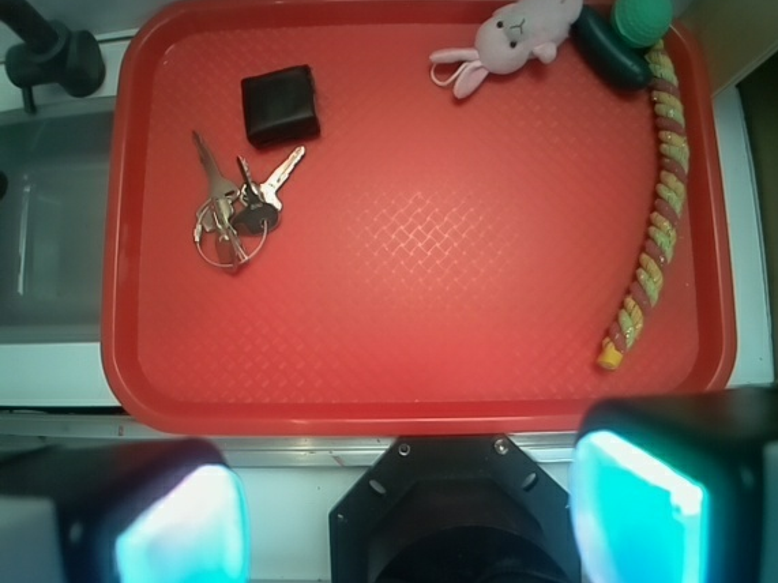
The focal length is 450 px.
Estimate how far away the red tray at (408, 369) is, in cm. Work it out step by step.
Physical span ≈ 41.1 cm
Edge pixels: (108, 215), (722, 208)
Span in pixels = √((722 - 108)² + (215 - 208)²) = 614 px
Distance = focal length × physical span / span in pixels = 450 × 41.1 / 614 = 30.1 cm
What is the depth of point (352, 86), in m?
0.31
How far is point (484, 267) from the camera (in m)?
0.30
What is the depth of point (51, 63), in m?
0.28
